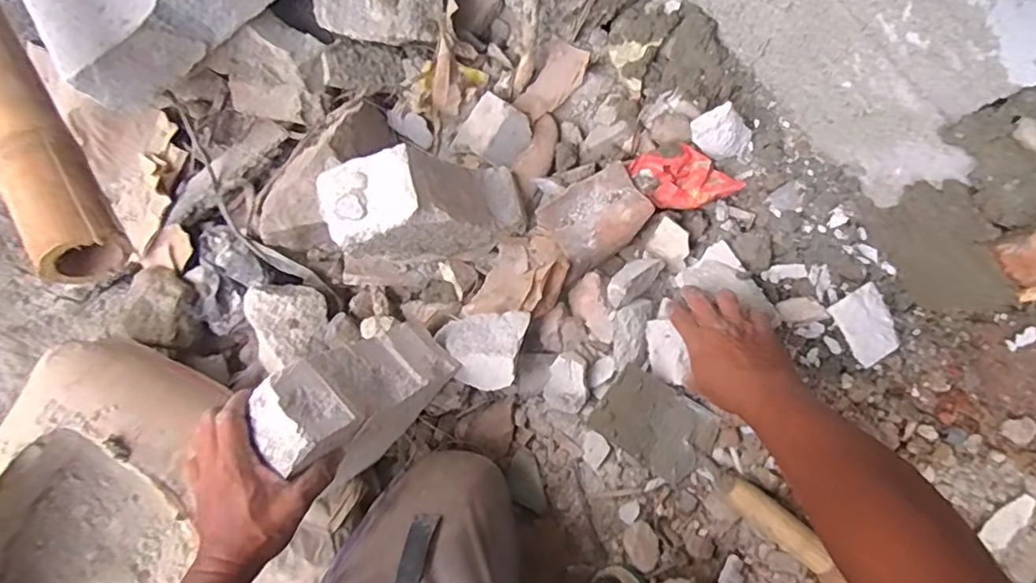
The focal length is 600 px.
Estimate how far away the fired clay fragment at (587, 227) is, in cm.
71.1
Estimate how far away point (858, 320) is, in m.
0.66
